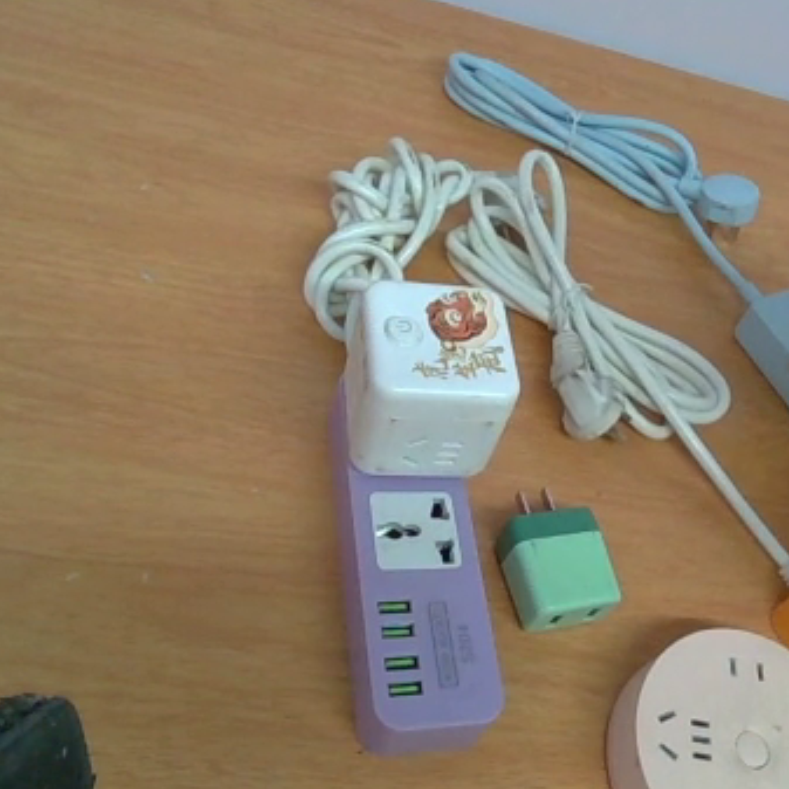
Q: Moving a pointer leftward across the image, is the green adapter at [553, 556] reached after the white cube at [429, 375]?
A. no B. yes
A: A
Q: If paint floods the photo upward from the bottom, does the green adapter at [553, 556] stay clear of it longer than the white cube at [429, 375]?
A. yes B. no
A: B
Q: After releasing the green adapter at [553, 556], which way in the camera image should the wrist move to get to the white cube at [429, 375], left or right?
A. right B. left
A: B
